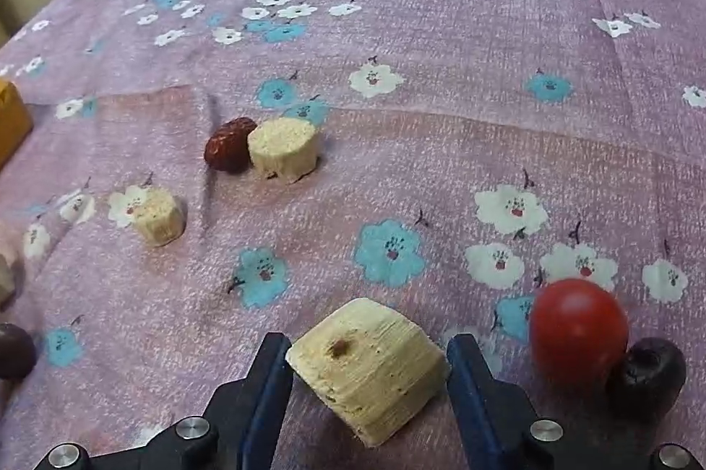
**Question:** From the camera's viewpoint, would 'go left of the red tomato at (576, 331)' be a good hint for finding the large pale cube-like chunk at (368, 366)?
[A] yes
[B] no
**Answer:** A

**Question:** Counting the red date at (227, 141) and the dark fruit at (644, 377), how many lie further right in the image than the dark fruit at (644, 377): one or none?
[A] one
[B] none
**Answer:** B

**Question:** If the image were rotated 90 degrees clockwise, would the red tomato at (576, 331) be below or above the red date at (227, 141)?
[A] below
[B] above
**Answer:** A

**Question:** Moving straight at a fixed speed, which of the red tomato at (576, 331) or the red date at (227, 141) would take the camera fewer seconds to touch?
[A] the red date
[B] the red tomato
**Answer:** B

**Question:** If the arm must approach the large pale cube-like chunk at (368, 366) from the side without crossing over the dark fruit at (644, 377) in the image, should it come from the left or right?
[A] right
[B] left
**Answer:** B

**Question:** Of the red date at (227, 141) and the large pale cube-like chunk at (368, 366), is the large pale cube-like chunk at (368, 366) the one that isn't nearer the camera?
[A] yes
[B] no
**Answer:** B

